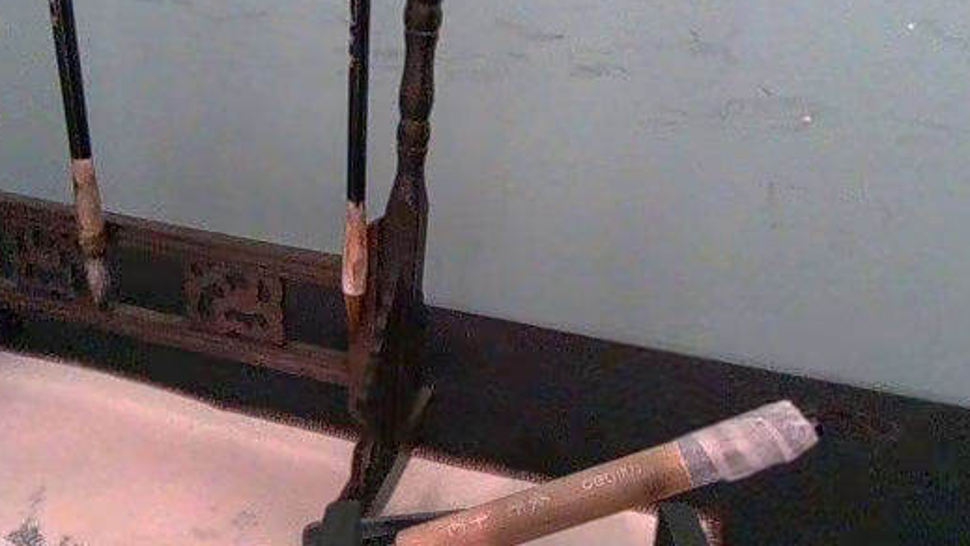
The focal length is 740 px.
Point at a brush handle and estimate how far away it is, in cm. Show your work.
Pixel: (769, 436)
Edges: (597, 466), (613, 513)
Span in pixels = √((613 - 597)² + (513 - 466)²) = 50 px
Physical span ≈ 1.3 cm
Distance = focal length · physical span / span in pixels = 740 · 1.3 / 50 = 19.2 cm
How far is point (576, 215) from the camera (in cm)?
44.9
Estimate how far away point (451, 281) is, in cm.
49.1
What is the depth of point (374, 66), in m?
0.44
